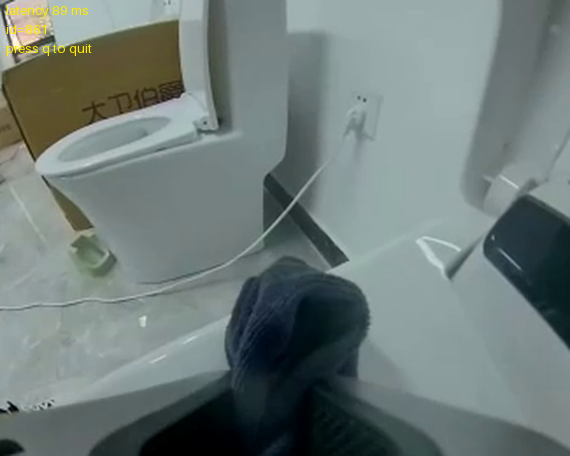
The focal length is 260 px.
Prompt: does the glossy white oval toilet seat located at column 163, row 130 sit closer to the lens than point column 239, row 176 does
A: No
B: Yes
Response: B

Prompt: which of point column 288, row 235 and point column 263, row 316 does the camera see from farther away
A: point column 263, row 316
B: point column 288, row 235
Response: B

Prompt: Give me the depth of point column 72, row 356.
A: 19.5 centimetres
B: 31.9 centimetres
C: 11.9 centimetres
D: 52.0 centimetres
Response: D

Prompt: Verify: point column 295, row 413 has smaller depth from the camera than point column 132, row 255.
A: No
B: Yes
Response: B

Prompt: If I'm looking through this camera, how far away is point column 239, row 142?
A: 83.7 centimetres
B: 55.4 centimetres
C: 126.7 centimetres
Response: B

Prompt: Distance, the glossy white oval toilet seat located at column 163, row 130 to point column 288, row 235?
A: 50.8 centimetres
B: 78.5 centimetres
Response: A

